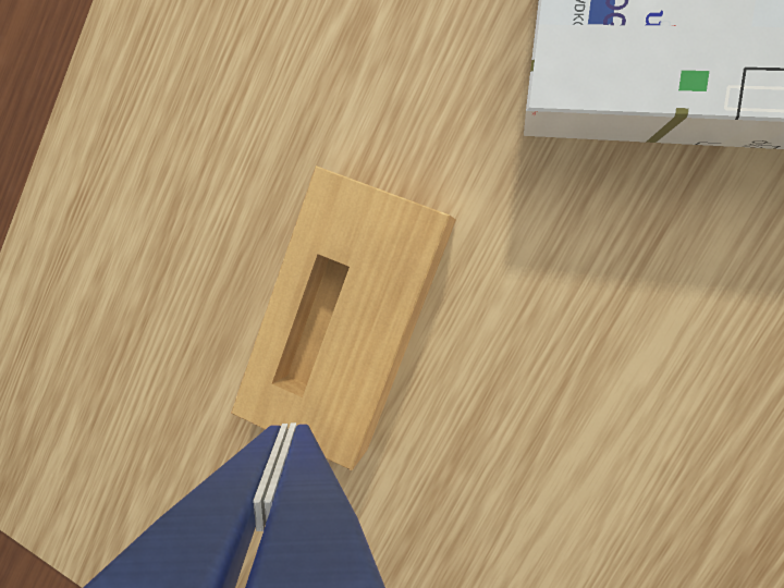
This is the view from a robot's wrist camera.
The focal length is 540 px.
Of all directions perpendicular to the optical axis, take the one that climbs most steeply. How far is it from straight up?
roughly 77°
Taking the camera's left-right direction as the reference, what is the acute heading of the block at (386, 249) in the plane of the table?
roughly 69°
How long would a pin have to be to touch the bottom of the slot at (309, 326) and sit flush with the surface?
roughly 14 millimetres
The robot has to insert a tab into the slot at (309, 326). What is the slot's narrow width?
roughly 13 millimetres
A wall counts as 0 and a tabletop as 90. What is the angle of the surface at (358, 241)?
roughly 90°
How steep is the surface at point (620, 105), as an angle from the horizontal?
roughly 1°
